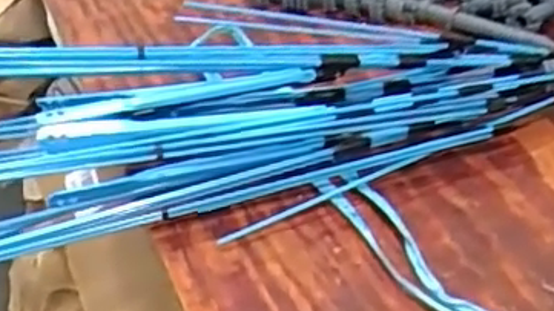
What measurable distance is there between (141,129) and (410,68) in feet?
0.493

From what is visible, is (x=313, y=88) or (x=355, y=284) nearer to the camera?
(x=355, y=284)

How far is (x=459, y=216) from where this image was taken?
1.508 feet

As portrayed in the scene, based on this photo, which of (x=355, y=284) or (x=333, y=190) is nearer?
(x=355, y=284)

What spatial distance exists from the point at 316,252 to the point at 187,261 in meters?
0.063

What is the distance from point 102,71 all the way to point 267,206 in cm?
11.0

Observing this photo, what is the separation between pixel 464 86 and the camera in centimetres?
48.9

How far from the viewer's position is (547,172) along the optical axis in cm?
48.6

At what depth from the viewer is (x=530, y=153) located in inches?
19.62

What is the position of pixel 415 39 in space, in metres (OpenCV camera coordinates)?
(0.074, -0.063, 0.489)

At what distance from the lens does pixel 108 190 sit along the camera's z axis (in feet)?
1.447

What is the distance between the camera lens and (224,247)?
44.0cm

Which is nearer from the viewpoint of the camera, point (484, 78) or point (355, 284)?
point (355, 284)

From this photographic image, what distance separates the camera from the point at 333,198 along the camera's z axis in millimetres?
462

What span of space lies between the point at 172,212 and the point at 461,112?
16.1cm

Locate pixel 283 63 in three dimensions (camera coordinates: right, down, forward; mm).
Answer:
(3, -48, 474)

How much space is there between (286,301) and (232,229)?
0.184 ft

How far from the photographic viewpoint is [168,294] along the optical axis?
63.3 centimetres

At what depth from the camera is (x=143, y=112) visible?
1.490 feet

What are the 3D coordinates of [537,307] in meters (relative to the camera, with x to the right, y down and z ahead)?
(0.116, 0.068, 0.411)

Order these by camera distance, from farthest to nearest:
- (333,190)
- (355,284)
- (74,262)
1. (74,262)
2. (333,190)
3. (355,284)

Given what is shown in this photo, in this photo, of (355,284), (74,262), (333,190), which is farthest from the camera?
(74,262)

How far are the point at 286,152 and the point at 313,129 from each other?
0.019m
